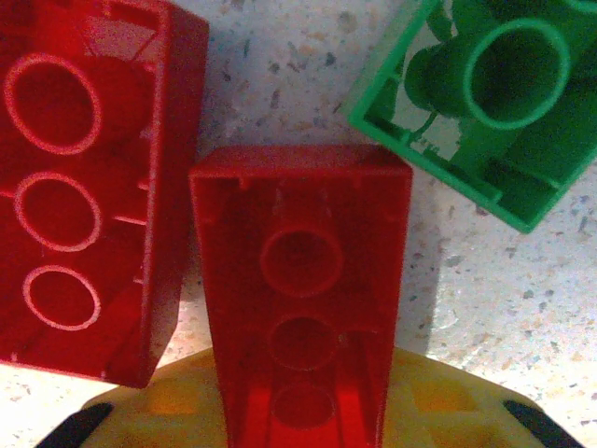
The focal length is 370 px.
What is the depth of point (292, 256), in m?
0.06
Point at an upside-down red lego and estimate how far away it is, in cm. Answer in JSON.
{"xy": [303, 281], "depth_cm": 5.7}
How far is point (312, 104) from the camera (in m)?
0.07
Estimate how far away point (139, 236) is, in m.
0.07
